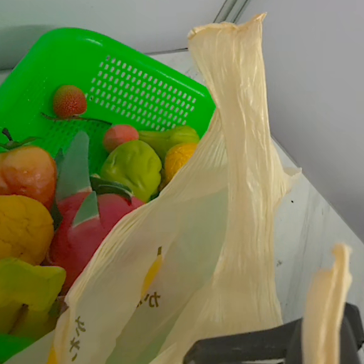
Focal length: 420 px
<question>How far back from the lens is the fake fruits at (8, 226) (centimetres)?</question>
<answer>Around 38.5 cm</answer>
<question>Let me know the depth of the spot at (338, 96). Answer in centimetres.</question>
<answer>Around 75.7 cm</answer>
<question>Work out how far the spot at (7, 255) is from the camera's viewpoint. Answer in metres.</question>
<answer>Around 0.387 m</answer>
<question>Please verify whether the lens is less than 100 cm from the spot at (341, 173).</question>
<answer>Yep</answer>
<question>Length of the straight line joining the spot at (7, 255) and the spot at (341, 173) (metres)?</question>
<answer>Around 0.599 m</answer>
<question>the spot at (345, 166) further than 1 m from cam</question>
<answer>Nope</answer>
